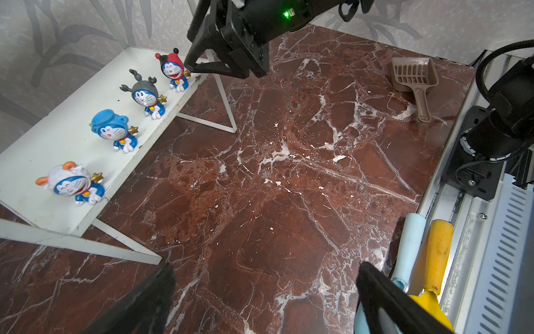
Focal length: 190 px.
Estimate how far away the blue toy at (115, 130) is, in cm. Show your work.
Physical size ≈ 3.0 cm
Edge pixels: (108, 139), (126, 117)
Apparent size = √((126 - 108)² + (139 - 117)²) = 28 px
Distance from the camera = focal length × physical size / apparent size = 190 × 3.0 / 28 = 20.4 cm
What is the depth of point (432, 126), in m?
0.394
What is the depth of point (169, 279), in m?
0.091
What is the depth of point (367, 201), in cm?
33.6
